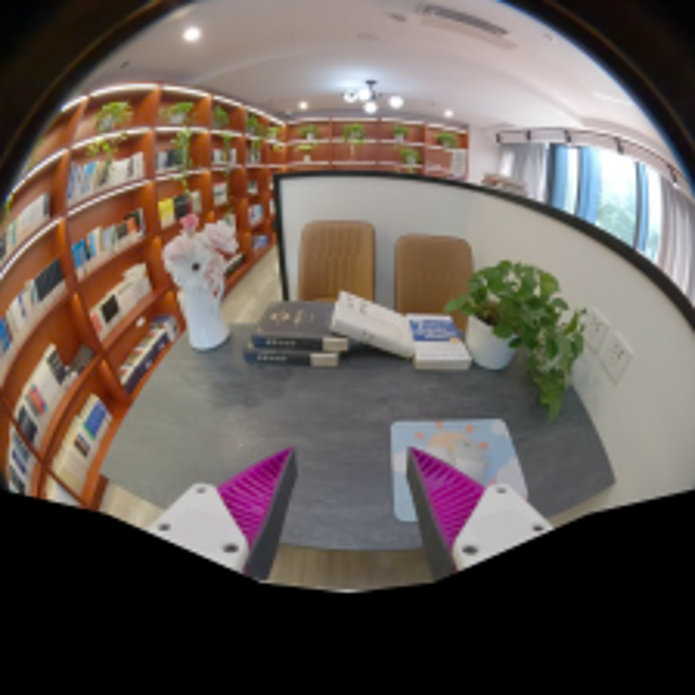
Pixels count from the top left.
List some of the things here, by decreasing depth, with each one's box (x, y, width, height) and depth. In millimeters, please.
green potted plant: [298, 124, 22, 16], 3455 mm
green potted plant: [341, 124, 25, 31], 3435 mm
green potted plant: [394, 124, 16, 19], 3364 mm
green potted plant: [434, 133, 25, 16], 3313 mm
brown chair: [298, 220, 77, 81], 1419 mm
brown chair: [394, 236, 81, 93], 1183 mm
white flower vase: [177, 289, 53, 62], 671 mm
book: [251, 301, 100, 53], 668 mm
book: [406, 313, 66, 56], 665 mm
book: [242, 341, 99, 25], 643 mm
book: [332, 292, 84, 65], 641 mm
white flower vase: [465, 316, 53, 53], 605 mm
light blue mouse pad: [391, 419, 136, 102], 452 mm
green potted plant: [444, 261, 142, 161], 439 mm

